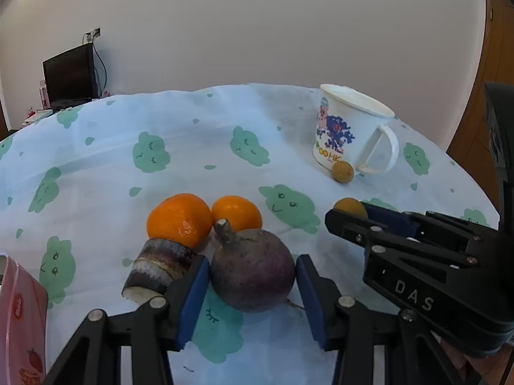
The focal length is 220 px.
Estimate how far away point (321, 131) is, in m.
0.251
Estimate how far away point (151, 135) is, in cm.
23.9
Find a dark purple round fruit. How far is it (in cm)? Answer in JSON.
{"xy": [253, 275], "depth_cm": 10.2}
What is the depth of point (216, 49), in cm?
96.7
